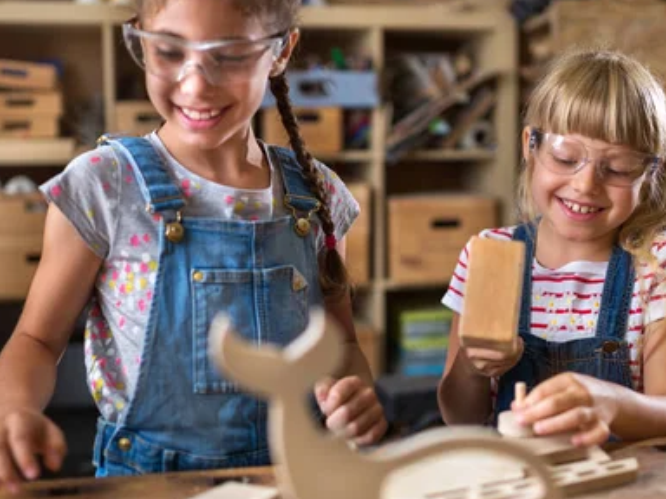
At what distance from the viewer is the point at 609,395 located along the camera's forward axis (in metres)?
1.22

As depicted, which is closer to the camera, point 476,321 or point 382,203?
point 476,321

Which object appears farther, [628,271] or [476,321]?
[628,271]

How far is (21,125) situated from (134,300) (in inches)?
104

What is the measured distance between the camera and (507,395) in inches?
62.5

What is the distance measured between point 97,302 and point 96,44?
3.08m

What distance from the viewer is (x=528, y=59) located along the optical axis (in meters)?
4.26

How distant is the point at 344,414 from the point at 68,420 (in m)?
2.37

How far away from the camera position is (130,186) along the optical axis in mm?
1400

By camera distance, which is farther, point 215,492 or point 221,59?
point 221,59

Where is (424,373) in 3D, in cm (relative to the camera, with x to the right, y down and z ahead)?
(37, 50, 408)

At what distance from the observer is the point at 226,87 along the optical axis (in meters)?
1.34

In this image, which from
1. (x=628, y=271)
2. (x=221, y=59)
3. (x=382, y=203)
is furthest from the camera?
(x=382, y=203)

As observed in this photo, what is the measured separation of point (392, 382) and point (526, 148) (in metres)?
2.11

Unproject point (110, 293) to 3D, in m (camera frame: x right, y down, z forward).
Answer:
(-0.30, 0.06, 1.40)

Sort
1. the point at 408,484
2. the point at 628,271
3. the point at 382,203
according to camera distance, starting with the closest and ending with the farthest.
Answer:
the point at 408,484
the point at 628,271
the point at 382,203

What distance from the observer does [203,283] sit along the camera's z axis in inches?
54.7

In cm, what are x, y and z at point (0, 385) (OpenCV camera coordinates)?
(-39, 16, 121)

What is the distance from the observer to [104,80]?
3.93 m

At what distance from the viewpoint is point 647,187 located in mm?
1610

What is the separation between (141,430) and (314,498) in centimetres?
65

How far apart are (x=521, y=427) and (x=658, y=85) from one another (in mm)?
741

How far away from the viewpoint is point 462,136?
4124mm
